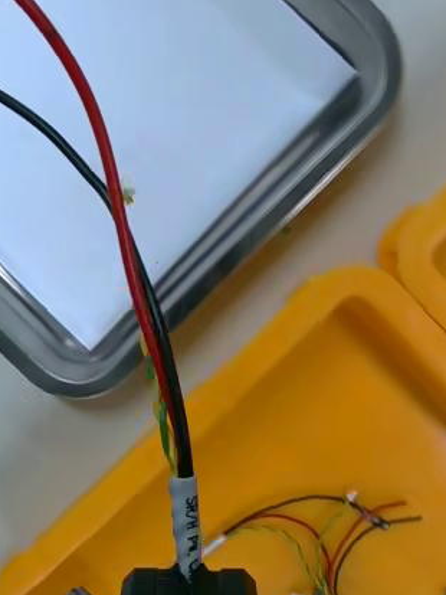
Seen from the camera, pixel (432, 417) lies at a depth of 326mm.
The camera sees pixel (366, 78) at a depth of 295mm.
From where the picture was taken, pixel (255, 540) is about 336mm away.
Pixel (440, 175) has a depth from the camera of 315mm.
